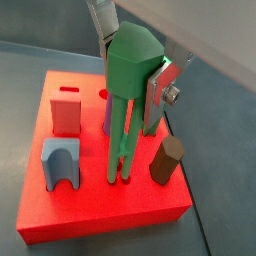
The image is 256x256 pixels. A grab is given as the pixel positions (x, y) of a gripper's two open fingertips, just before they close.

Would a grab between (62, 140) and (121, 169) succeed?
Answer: No

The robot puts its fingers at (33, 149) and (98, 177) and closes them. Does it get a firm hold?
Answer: Yes

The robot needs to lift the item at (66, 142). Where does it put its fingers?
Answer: [[31, 167], [92, 172]]

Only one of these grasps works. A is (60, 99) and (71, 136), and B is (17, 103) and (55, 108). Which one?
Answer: A

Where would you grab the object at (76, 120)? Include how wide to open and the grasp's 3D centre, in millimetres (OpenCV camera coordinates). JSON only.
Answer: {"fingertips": [[36, 110], [95, 123]], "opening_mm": 87, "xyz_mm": [-88, -12, 234]}

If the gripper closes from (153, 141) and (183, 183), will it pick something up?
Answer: Yes

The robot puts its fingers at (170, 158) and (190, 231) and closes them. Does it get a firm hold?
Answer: No

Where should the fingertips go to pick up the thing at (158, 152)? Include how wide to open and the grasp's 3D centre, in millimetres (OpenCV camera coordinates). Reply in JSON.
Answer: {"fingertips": [[149, 149], [179, 178]], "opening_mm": 54, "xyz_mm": [58, 40, 232]}

